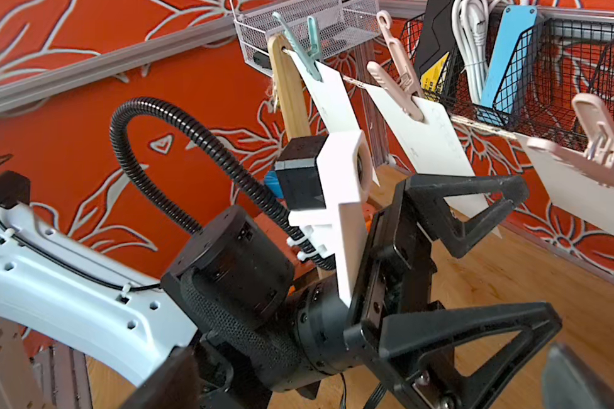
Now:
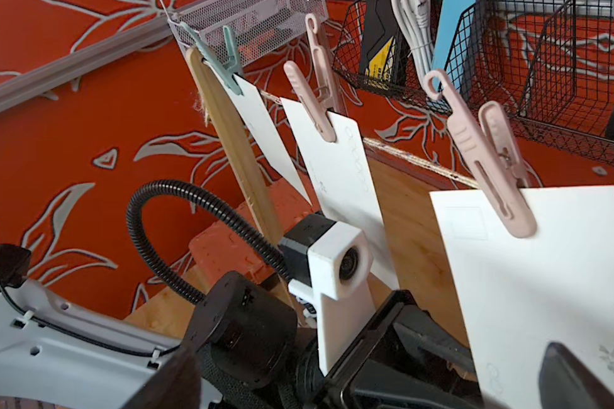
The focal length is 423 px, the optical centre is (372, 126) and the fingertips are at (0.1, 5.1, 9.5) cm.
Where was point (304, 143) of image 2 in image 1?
[391, 119]
